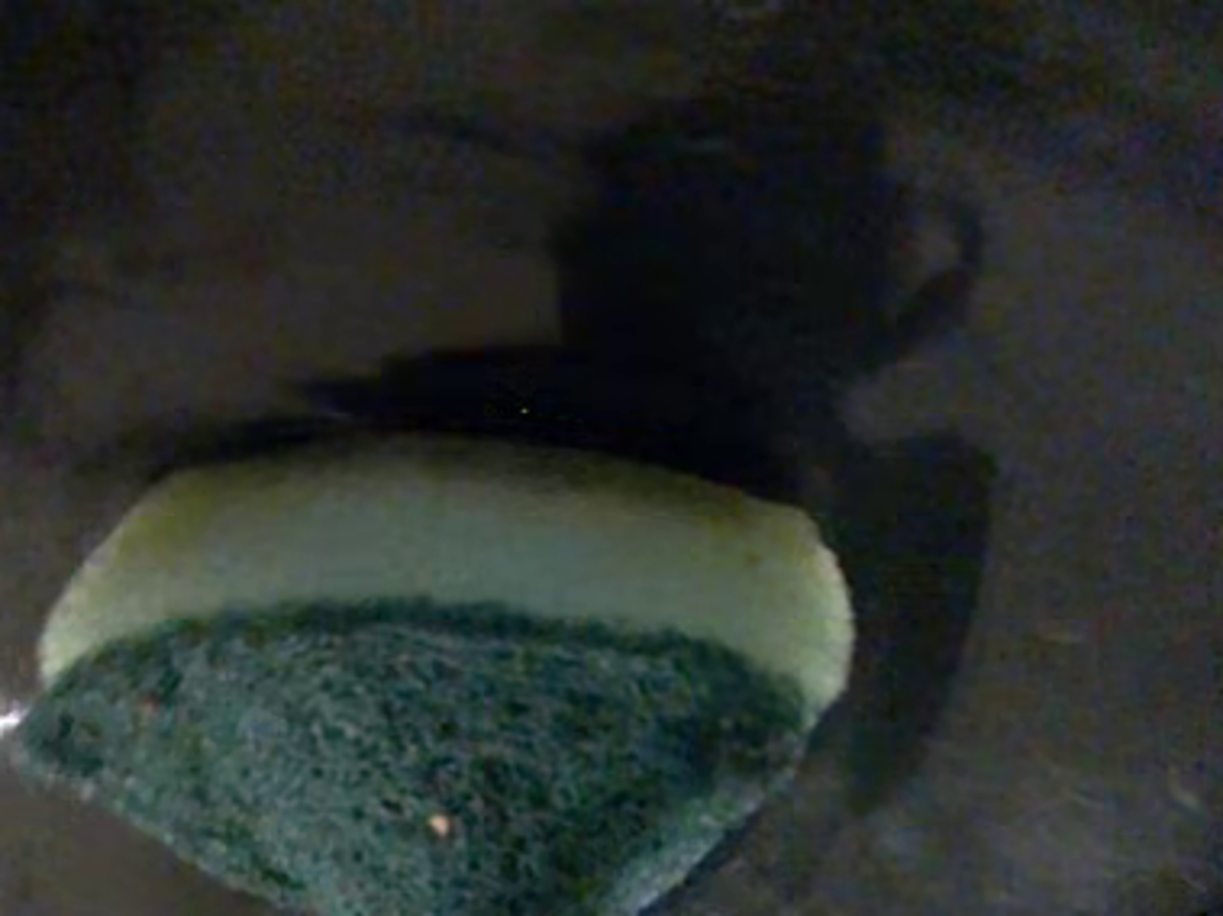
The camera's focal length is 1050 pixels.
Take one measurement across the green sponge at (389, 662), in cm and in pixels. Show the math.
True size ≈ 5.2 cm
Endpoints: (155, 491), (683, 878)
Apparent size = √((683 − 155)² + (878 − 491)²) = 655 px
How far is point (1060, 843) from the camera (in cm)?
9.1
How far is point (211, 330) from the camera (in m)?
0.087
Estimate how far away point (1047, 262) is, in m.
0.075
